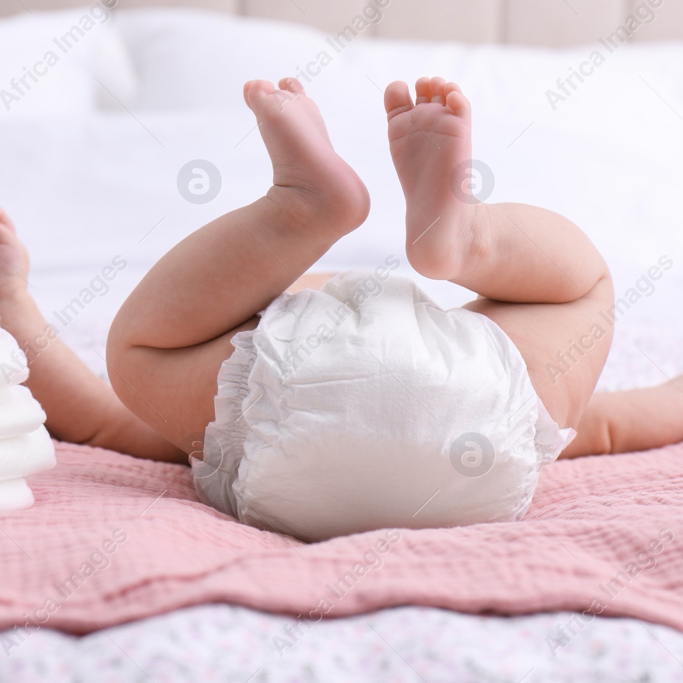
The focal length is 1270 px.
foreground pick, the white pillow at (580, 131) vs the white diaper on baby at (372, 417): The white diaper on baby.
